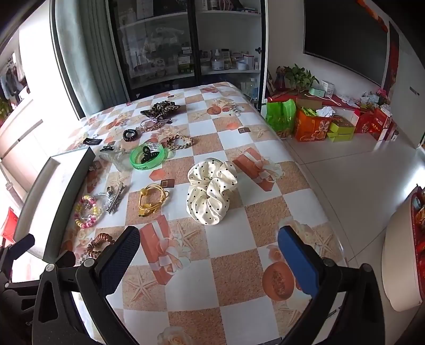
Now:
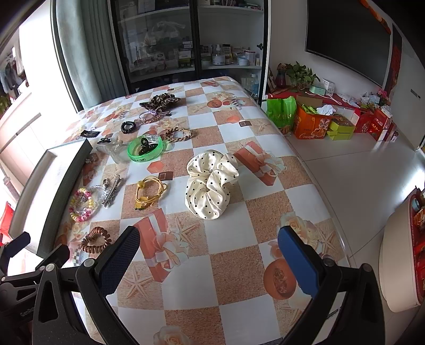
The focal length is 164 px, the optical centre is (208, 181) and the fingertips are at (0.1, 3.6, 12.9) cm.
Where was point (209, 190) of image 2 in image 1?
[209, 197]
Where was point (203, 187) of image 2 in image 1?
[203, 194]
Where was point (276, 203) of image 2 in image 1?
[274, 208]
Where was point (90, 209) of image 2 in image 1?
[94, 216]
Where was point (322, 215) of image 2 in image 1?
[320, 218]
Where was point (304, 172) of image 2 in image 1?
[302, 177]
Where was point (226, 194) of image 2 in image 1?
[225, 200]
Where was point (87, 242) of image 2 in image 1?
[92, 248]
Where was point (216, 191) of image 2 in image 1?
[216, 198]
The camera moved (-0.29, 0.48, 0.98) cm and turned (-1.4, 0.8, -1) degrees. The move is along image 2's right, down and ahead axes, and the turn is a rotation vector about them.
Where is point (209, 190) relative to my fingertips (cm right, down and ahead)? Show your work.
Same point in image 1: (209, 197)
Lens distortion: small
With the camera's turn undone = (209, 197) rotated by (1.4, -0.8, 1) degrees = (206, 193)
Parallax in x = 206 − 209 = -3 px, too small to triangulate
Depth by eye ≈ 21.2 cm
Right of the camera ≈ 0.2 cm
Down from the camera ≈ 1.3 cm
From the fingertips = (right, down, depth) − fingertips = (0.2, 1.3, 21.2) − (0.1, 3.6, 12.9) = (0.1, -2.3, 8.3) cm
Between the fingers? no
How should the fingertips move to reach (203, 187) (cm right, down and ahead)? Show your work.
Same point in image 1: (203, 194)
Lens distortion: small
With the camera's turn undone = (203, 194) rotated by (1.4, -0.8, 1) degrees = (201, 190)
Parallax in y = 190 − 187 = 3 px, too small to triangulate
Depth by eye ≈ 22.4 cm
Right of the camera = (x − centre x) × depth ÷ focal length = (203 − 208) × 22.4 ÷ 164 = -0.7 cm
Down from the camera = (y − centre y) × depth ÷ focal length = (187 − 181) × 22.4 ÷ 164 = 0.8 cm
From the fingertips = (right, down, depth) − fingertips = (-0.7, 0.8, 22.4) − (0.1, 3.6, 12.9) = (-0.8, -2.8, 9.5) cm
Between the fingers? no
